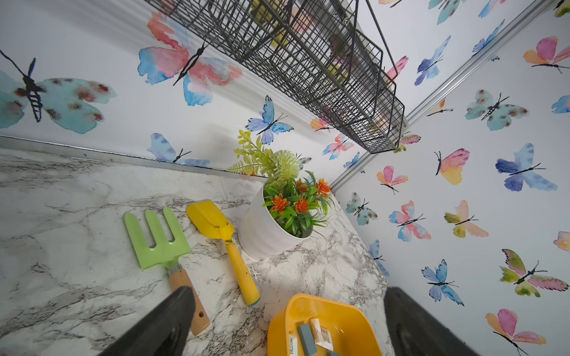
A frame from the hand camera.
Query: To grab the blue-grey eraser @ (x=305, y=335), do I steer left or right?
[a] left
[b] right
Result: [b] right
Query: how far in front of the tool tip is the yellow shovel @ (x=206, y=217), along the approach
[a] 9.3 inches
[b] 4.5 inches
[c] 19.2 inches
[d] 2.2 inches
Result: [a] 9.3 inches
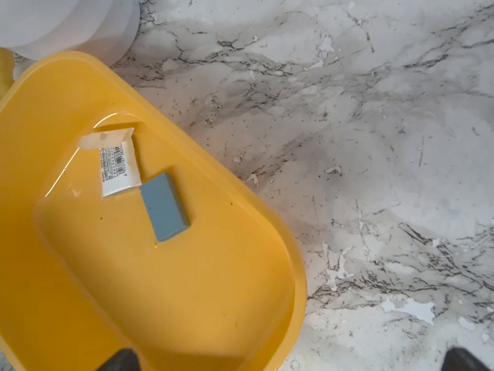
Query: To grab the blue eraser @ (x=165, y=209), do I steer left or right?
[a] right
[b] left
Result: [b] left
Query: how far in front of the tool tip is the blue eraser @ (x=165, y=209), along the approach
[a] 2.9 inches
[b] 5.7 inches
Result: [b] 5.7 inches
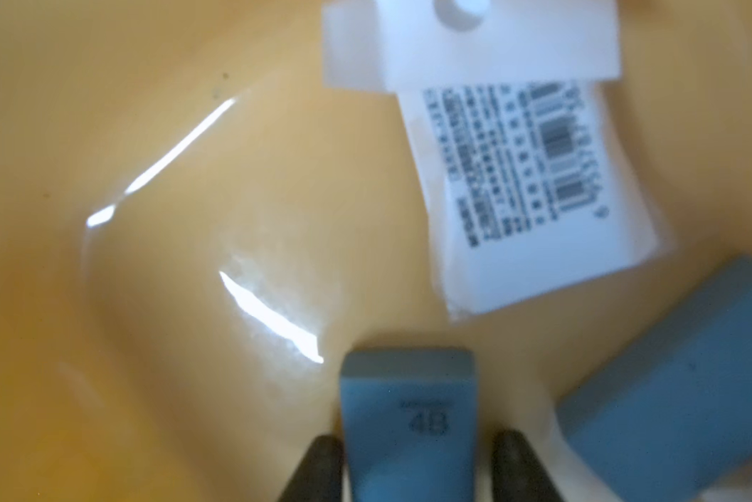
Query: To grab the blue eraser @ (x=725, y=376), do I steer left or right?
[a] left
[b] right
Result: [b] right
